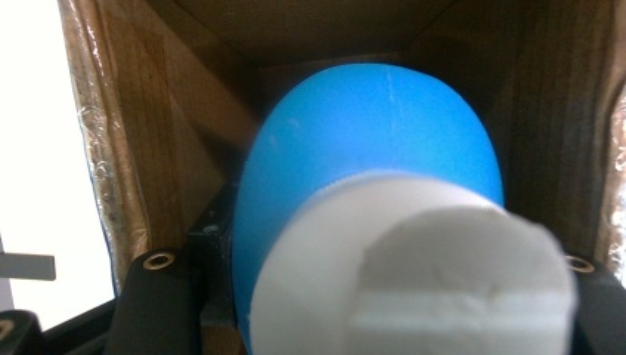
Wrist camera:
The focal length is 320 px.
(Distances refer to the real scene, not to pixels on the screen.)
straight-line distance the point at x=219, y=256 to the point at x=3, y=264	277 millimetres
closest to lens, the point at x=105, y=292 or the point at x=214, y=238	The point at x=214, y=238
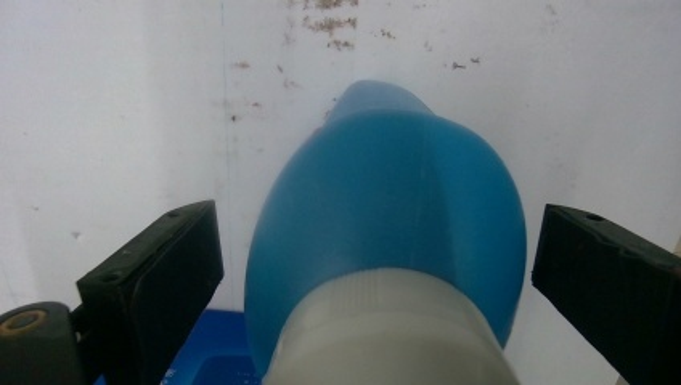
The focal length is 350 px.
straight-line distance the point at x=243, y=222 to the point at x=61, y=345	187 millimetres
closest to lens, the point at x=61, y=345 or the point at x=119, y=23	The point at x=61, y=345
